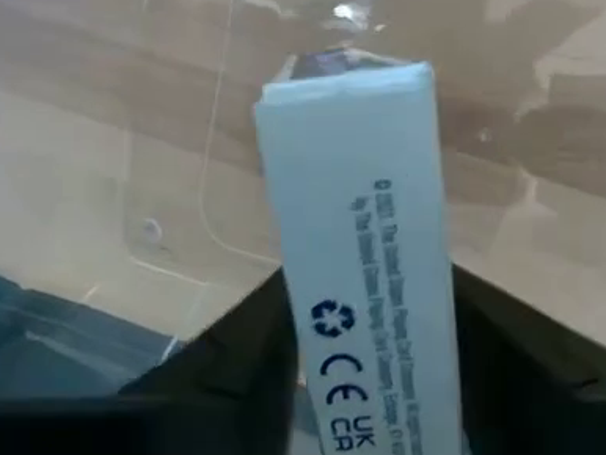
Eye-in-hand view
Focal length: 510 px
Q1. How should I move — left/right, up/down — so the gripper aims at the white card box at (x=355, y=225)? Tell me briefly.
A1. 0.7 centimetres left and 2.8 centimetres up, roughly.

